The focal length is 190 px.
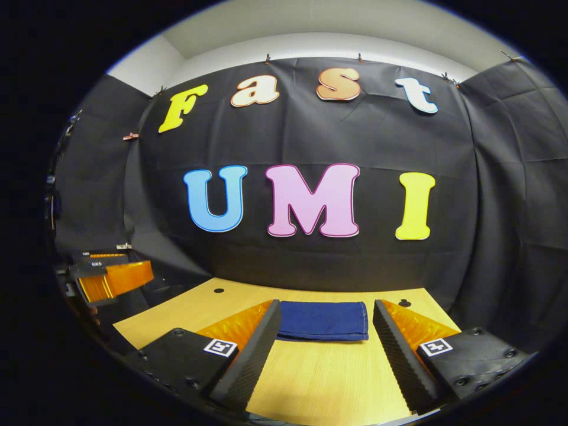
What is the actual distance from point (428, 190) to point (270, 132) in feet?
2.294

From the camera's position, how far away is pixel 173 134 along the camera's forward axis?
80.6 cm

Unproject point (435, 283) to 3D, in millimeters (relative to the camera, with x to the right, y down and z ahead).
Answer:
(672, 374, 596)

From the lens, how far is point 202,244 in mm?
880

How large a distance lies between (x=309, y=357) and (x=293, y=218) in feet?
1.825

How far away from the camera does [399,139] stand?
0.603 meters

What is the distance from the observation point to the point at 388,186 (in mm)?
631

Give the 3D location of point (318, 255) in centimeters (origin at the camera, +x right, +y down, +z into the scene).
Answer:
(13.2, 19.2, 72.6)

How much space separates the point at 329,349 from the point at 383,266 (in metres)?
0.442

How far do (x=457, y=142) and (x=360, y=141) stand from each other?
49.2 centimetres

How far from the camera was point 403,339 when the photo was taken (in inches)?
2.49

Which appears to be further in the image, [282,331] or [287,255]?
[287,255]

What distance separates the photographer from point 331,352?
0.380 meters

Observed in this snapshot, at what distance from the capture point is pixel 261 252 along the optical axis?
0.795 m

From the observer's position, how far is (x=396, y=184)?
2.043 ft

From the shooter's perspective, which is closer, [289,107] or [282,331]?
[282,331]

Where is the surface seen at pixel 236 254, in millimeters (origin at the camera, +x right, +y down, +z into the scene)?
(-228, 216, 846)

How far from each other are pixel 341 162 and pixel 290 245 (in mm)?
422

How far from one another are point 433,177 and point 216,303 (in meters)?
1.106

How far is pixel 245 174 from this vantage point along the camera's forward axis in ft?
2.490
